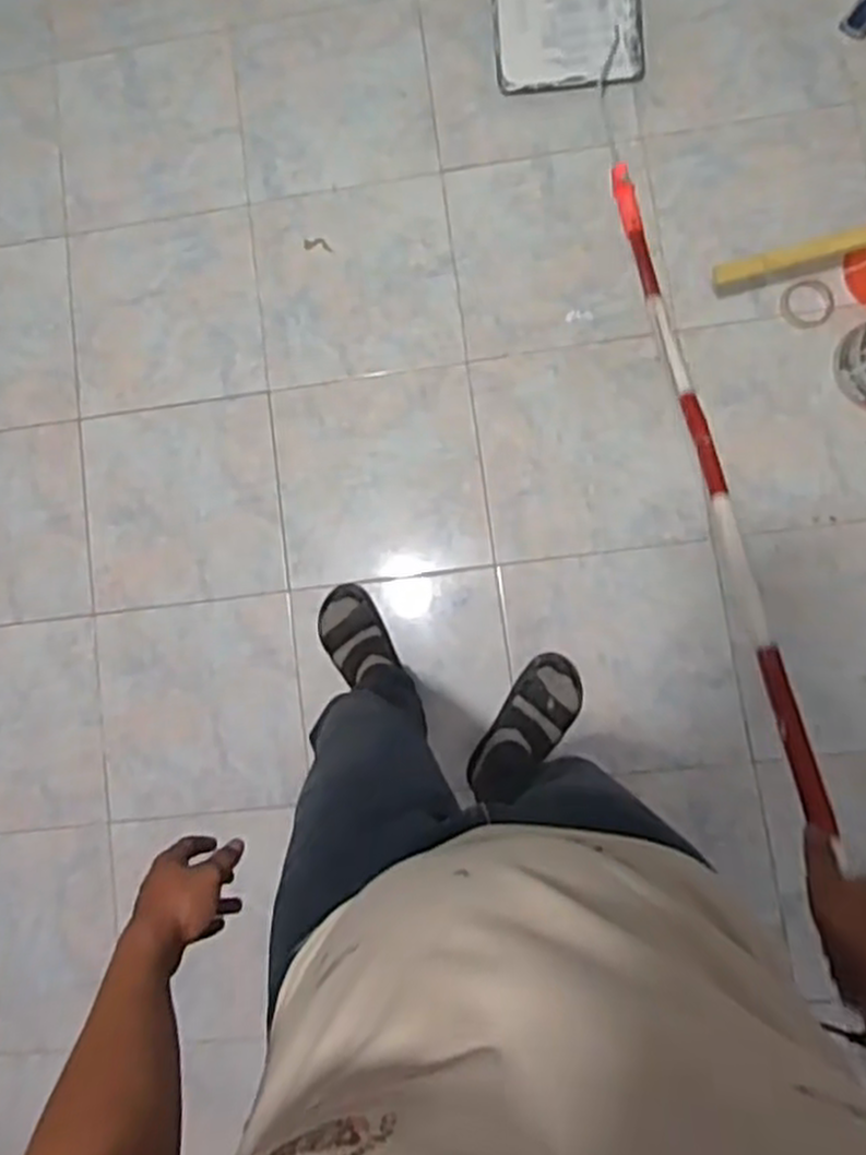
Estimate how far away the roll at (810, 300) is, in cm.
153.4
